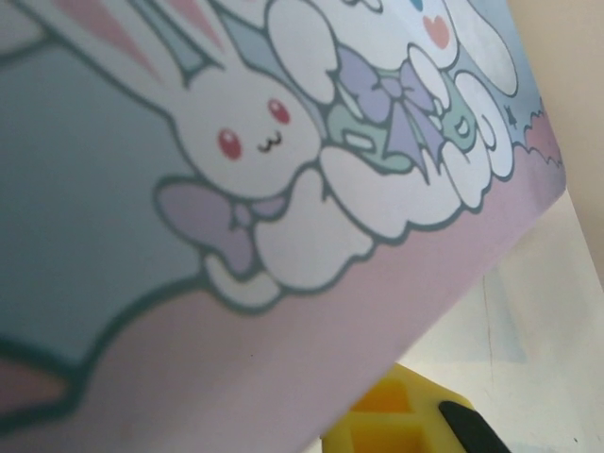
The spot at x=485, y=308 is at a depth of 21.4 cm.
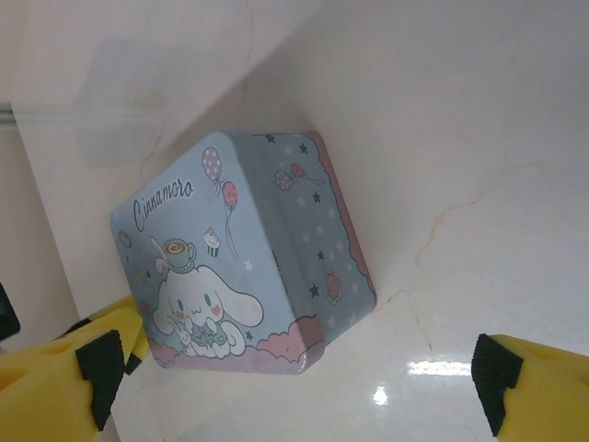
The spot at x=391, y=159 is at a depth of 20.1 cm.
